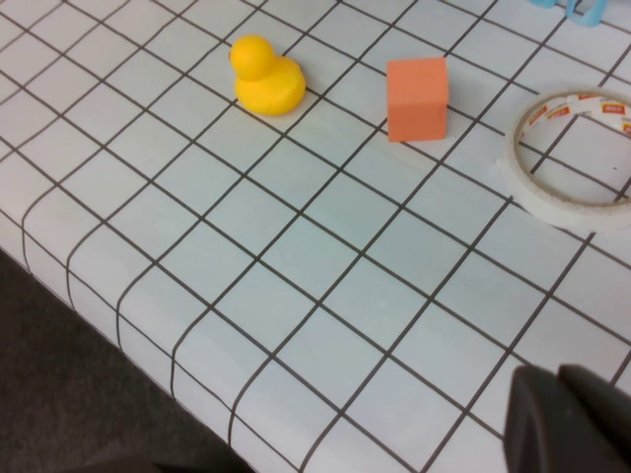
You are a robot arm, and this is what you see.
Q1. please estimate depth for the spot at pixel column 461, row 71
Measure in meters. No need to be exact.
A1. Looks like 0.41 metres.

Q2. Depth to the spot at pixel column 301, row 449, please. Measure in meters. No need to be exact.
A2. 0.30 metres, roughly.

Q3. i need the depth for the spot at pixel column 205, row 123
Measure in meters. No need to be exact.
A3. That's 0.41 metres.

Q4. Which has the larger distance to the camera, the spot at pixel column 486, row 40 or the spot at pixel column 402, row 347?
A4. The farther one is the spot at pixel column 486, row 40.

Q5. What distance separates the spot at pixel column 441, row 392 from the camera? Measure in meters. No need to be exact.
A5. Estimated at 0.31 metres.

